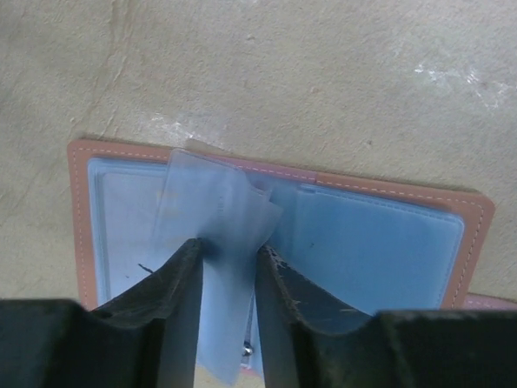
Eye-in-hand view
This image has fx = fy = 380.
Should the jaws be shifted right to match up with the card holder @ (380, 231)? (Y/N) Y
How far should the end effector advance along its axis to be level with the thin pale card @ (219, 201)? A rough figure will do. Measured along the approach axis, the fingertips are short of the thin pale card @ (219, 201) by 1 centimeter.
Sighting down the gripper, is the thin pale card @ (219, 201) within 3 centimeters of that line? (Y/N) Y
